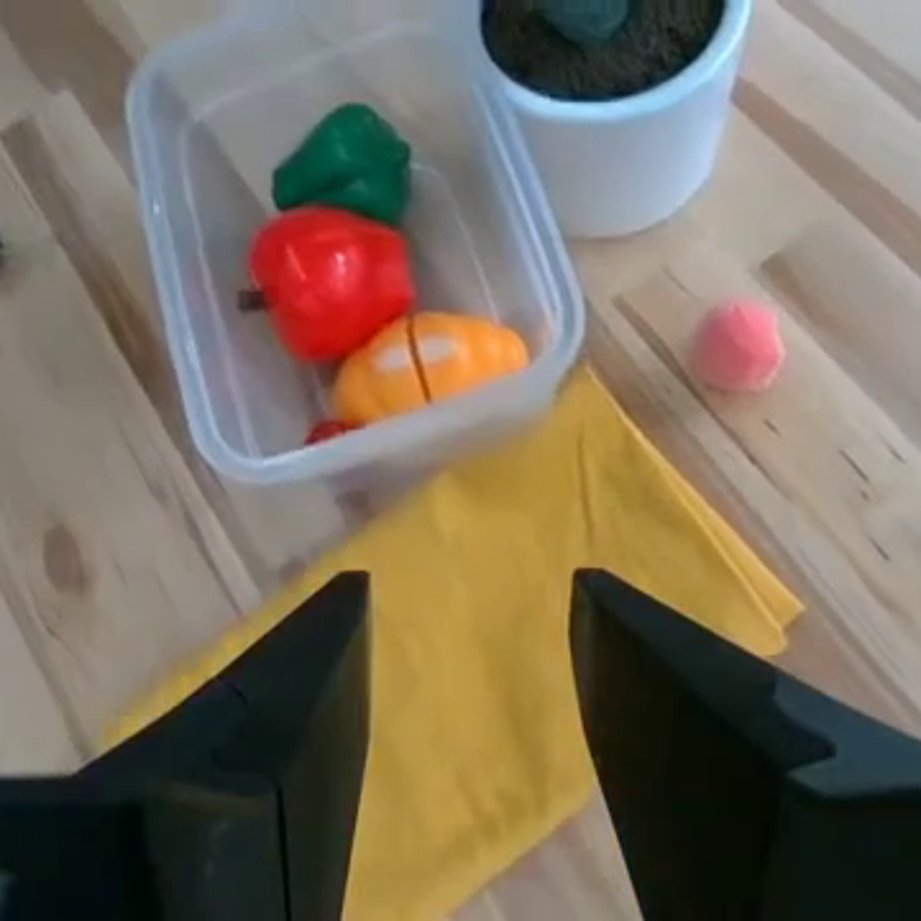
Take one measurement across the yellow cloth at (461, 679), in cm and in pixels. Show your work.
Physical span ≈ 12.0 cm
Edge pixels: (350, 538), (570, 817)
Span in pixels = √((570 − 350)² + (817 − 538)²) = 355 px
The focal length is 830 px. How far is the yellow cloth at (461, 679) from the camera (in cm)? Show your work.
Distance = focal length × physical span / span in pixels = 830 × 12.0 / 355 = 28.1 cm
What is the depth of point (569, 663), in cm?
28.1
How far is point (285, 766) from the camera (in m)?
0.060
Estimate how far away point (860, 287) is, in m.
0.303
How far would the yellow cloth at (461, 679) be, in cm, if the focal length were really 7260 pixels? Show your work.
Distance = focal length × physical span / span in pixels = 7260 × 12.0 / 355 = 245.4 cm
